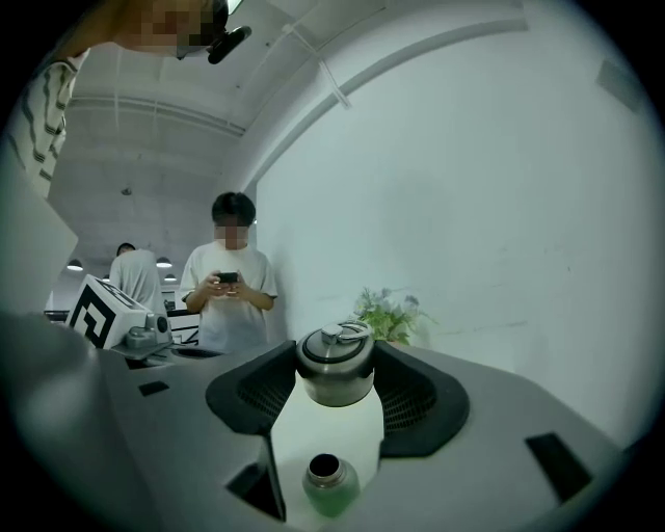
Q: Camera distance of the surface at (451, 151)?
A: Around 36.4 centimeters.
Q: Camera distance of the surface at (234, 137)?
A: Around 170.8 centimeters.
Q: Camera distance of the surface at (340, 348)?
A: Around 9.7 centimeters.
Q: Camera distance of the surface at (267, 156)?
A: Around 103.8 centimeters.
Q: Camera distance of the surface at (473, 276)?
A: Around 34.9 centimeters.
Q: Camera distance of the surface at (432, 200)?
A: Around 41.8 centimeters.
